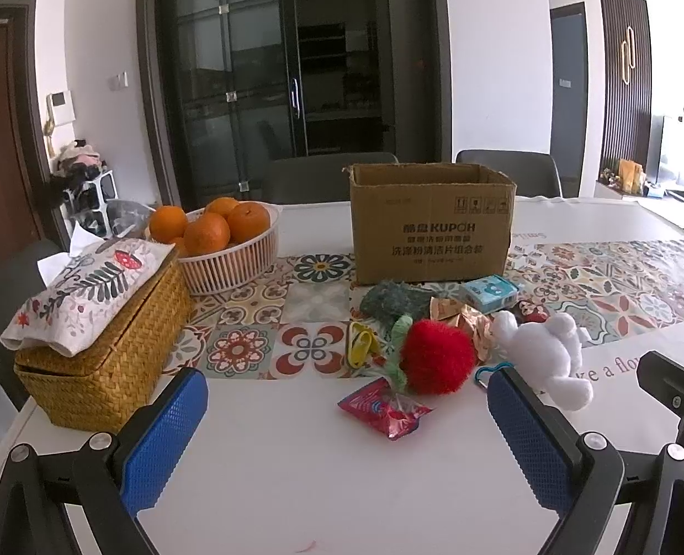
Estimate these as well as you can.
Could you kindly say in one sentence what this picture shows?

It shows a robot gripper's view of a table in a home, with soft toys, small packets, a cardboard box, a basket of orange fruit and a woven box on it.

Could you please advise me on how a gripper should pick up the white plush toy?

Close the gripper gently around its soft body and lift it slowly, so that nearby items aren't dragged along.

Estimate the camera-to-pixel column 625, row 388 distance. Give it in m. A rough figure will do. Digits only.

0.28

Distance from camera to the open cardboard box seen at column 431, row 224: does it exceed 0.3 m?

yes

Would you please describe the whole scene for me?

A white table with a colourful patterned tile design holds a group of small items, including soft toys and shiny wrapped packets, in front of a cardboard box. To the left are a woven box with a floral cloth on it and a white basket of orange fruit. Chairs and dark-framed glass doors are visible behind the table, and gripper fingers with blue pads reach in from the bottom.

